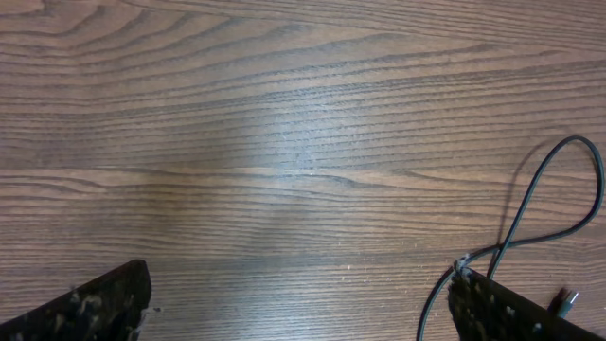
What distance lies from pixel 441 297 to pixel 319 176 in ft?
0.538

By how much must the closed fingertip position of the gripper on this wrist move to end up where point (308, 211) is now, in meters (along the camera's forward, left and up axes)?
(0.164, -0.003, 0.000)

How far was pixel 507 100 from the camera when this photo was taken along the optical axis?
292 mm

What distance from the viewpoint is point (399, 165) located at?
273 mm

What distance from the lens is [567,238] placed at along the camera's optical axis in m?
0.310

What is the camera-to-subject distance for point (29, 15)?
0.716 feet

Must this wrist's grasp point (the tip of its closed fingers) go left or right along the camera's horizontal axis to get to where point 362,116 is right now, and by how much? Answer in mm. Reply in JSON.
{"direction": "right", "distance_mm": 50}

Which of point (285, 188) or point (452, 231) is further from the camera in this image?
point (452, 231)

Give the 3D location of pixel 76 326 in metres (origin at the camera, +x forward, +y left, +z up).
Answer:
(0.065, 0.049, -0.033)

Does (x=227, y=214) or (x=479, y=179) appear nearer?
(x=227, y=214)

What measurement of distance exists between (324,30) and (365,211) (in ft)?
0.519

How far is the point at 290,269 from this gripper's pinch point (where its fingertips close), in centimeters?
17.0

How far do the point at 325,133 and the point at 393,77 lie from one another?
0.080 m

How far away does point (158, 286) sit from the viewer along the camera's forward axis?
0.782ft

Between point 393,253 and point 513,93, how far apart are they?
19.3 cm

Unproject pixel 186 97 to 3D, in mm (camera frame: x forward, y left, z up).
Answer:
(239, 93, 58)

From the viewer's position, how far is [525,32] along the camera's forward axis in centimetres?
29.4

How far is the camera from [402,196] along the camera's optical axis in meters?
0.275

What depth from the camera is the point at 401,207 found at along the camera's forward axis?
10.81 inches

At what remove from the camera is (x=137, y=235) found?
0.235 metres

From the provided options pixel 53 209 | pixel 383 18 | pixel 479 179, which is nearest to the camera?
pixel 53 209

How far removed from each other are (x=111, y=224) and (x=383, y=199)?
0.221 metres

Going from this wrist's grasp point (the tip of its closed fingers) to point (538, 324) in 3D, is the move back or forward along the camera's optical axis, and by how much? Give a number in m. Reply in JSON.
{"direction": "back", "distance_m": 0.033}

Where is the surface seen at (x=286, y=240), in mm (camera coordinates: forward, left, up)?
(256, 16, -57)

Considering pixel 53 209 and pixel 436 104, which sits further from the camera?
pixel 436 104

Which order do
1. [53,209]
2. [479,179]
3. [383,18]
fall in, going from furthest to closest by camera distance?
[479,179]
[383,18]
[53,209]

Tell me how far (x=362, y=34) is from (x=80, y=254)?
285 millimetres
